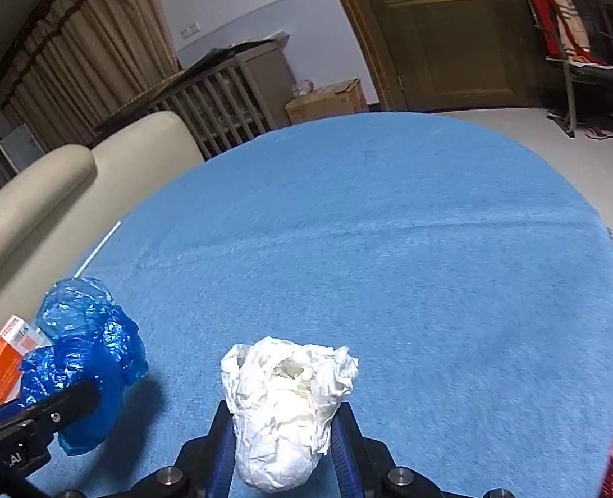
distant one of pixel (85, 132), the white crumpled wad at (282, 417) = pixel (85, 132)
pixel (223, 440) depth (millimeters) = 81
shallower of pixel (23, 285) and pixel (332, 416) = pixel (332, 416)
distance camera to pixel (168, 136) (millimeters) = 925
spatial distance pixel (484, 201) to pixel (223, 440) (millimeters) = 304
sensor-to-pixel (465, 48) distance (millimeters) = 1942
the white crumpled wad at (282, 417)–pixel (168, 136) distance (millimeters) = 999
